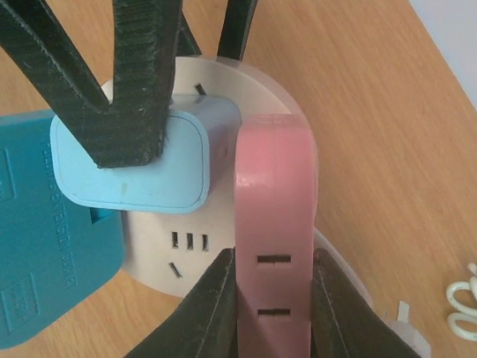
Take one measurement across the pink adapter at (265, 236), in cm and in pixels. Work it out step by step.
Real size ≈ 1.8 cm
Opposite edges: (235, 236), (313, 236)
Size in the image = 313 − 235 = 78 px
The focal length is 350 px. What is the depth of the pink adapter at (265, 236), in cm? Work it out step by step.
Depth = focal length × real size / size in the image = 350 × 1.8 / 78 = 8.1 cm
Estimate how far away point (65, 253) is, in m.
0.110
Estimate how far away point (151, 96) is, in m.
0.080
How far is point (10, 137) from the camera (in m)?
0.091
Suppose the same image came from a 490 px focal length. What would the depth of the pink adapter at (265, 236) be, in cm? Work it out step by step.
Depth = focal length × real size / size in the image = 490 × 1.8 / 78 = 11.3 cm
